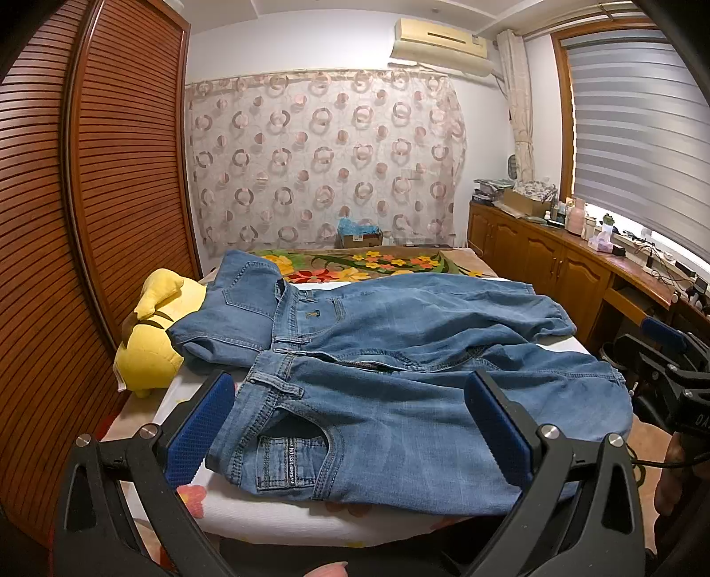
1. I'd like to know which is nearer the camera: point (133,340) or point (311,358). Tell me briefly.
Closer: point (311,358)
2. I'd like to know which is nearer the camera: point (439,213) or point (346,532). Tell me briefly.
Closer: point (346,532)
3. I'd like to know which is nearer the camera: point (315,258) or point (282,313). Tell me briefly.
Closer: point (282,313)
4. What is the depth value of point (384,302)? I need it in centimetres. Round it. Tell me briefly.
Maybe 43 centimeters.
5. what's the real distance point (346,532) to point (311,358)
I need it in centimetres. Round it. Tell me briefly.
Straight line: 18 centimeters.
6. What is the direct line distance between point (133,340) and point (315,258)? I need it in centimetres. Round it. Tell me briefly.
Looks like 104 centimeters.
